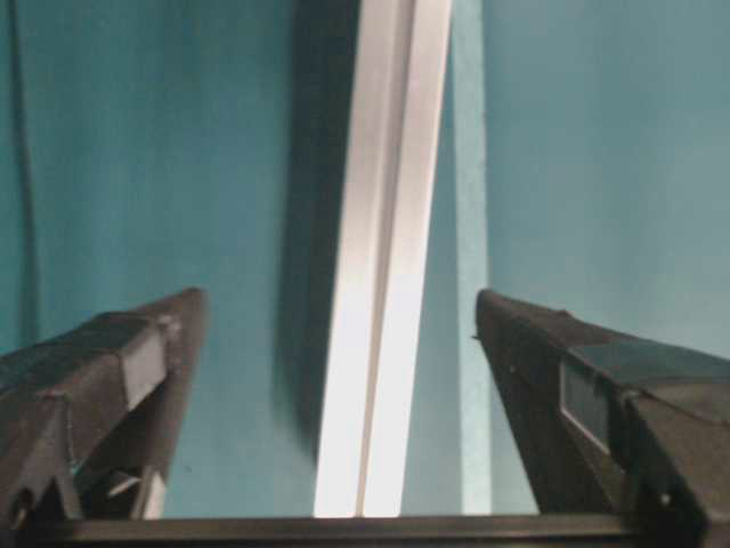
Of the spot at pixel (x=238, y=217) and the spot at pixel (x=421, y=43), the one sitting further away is the spot at pixel (x=238, y=217).
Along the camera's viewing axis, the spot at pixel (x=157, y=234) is 303mm out.
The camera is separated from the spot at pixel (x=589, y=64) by 289mm.
